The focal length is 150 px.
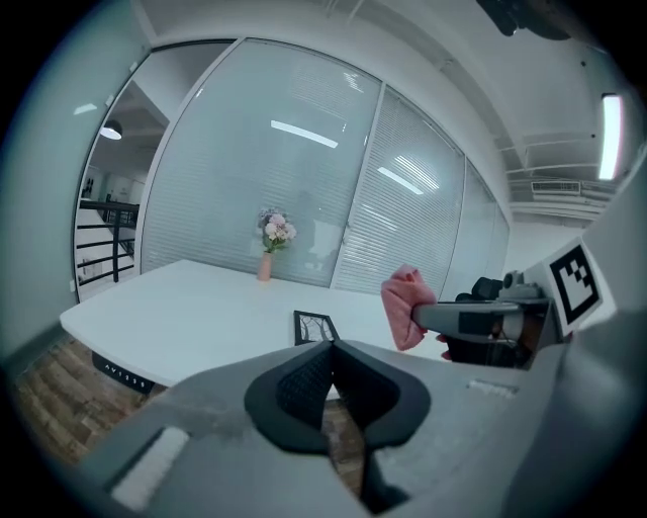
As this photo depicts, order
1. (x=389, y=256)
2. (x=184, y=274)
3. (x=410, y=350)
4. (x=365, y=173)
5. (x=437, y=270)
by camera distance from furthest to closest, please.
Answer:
1. (x=437, y=270)
2. (x=389, y=256)
3. (x=365, y=173)
4. (x=184, y=274)
5. (x=410, y=350)

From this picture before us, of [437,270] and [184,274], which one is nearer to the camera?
[184,274]

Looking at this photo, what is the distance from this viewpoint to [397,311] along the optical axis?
14.9 cm

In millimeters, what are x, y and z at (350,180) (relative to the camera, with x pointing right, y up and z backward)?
(133, 438, -767)

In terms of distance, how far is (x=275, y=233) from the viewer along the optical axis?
1.776 feet

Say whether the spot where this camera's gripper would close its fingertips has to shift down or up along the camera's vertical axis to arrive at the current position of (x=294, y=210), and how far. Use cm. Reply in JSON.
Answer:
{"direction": "up", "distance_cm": 29.9}

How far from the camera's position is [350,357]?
0.09 metres

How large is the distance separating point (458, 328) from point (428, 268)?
1.18 meters

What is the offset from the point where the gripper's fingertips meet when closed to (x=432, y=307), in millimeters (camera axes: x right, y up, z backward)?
(97, 8, -20)

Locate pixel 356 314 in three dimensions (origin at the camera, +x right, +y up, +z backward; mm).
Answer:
(117, -204, -561)

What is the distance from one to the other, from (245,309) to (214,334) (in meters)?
0.13

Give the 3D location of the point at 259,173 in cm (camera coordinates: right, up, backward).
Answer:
(-31.6, 41.7, -63.4)

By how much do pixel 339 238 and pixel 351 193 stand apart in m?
0.25

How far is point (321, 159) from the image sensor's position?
704 mm

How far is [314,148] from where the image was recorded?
0.68 metres

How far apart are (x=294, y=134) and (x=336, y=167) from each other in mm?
279

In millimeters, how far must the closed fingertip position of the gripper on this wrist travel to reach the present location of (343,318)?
420

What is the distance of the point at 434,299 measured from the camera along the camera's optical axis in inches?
5.58

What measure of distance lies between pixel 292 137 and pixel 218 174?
40.8 centimetres

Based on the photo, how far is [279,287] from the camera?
24.39 inches

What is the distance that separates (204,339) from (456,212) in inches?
68.89

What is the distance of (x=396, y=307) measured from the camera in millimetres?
150

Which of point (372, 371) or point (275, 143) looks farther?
point (275, 143)

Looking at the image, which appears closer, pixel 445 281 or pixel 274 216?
pixel 274 216

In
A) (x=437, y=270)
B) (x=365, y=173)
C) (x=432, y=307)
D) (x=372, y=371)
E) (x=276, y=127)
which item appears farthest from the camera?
(x=437, y=270)

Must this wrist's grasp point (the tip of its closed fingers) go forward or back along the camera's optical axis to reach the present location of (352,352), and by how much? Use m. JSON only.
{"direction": "back", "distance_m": 0.021}

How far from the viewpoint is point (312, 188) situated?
2.366ft
